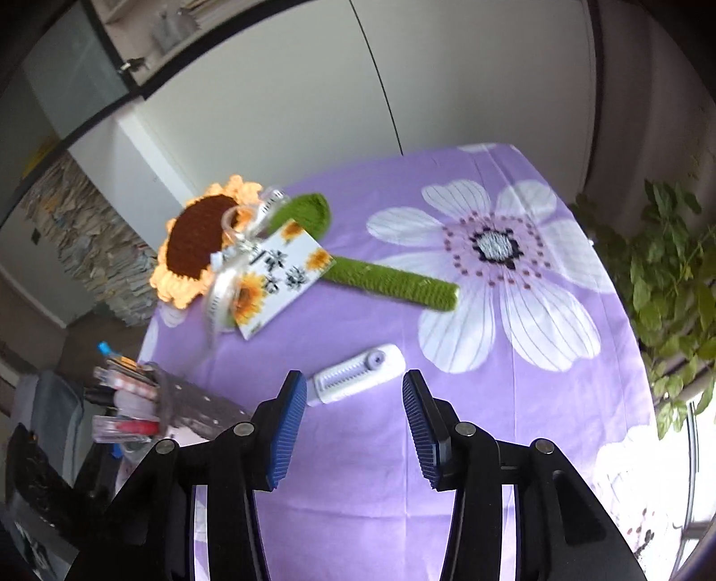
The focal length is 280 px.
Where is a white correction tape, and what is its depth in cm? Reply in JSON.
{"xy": [356, 373], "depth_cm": 19.6}
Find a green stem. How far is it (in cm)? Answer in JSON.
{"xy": [394, 279], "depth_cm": 22.0}
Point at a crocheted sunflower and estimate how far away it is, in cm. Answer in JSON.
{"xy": [202, 242], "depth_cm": 29.0}
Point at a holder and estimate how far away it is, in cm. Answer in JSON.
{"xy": [188, 402], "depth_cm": 14.8}
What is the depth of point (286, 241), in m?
0.27
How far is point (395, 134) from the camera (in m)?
0.51
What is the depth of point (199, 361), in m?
0.27
